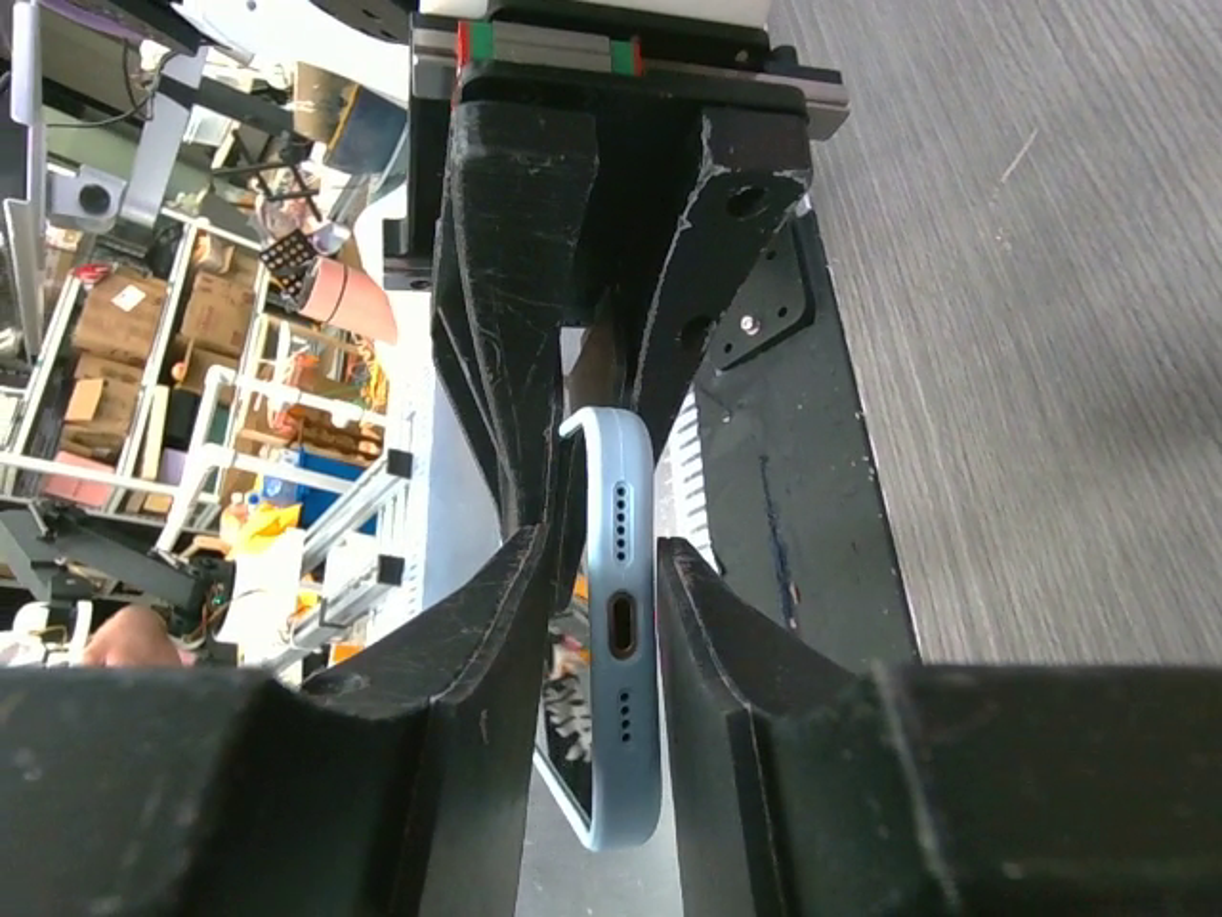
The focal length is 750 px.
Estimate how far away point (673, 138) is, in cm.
13.0
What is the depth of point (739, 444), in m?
0.410
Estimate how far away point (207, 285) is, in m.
3.295
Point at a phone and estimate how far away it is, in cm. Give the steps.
Pixel: (596, 740)
Edges: (587, 407), (599, 848)
Apparent size = sqrt((599 - 587)^2 + (848 - 407)^2) = 441 px
Actual size: about 7.6 cm
Depth = focal length * actual size / apparent size = 750 * 7.6 / 441 = 12.9 cm
